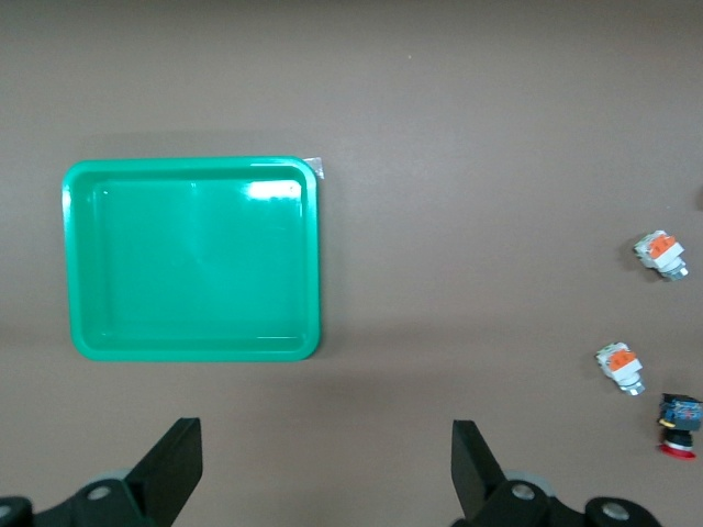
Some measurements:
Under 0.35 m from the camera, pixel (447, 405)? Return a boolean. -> False
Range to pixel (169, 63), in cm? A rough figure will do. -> 56 cm.
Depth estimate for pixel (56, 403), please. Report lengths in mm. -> 601 mm.
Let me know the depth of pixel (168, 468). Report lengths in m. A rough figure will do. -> 0.12 m.
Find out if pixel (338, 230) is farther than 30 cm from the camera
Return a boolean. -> True
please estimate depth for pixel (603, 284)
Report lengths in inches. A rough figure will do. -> 22 in.
